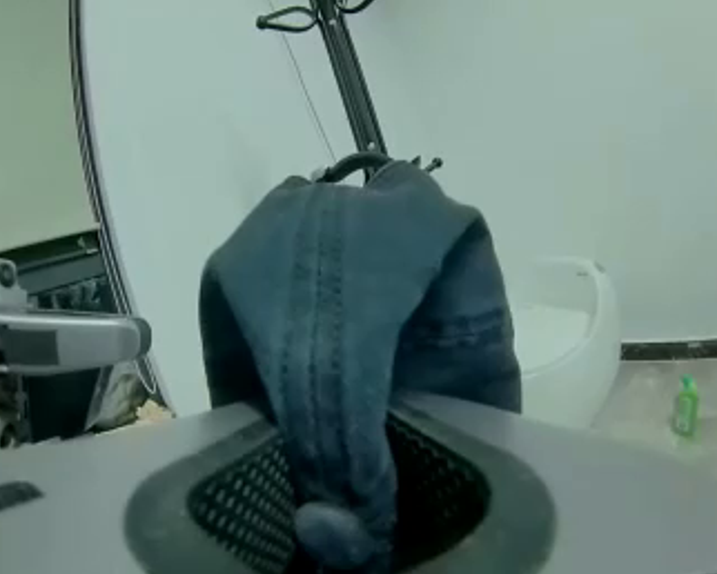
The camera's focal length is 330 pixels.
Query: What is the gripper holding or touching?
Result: A piece of dark blue denim-like fabric
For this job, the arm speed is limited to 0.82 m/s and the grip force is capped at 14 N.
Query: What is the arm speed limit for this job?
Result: 0.82 m/s
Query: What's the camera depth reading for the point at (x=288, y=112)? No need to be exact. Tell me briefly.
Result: Maybe 1094mm.
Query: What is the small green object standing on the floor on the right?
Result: A plastic bottle
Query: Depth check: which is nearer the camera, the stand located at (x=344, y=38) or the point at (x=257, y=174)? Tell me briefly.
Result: Closer: the stand located at (x=344, y=38)
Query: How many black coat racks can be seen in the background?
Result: There is one black coat rack.
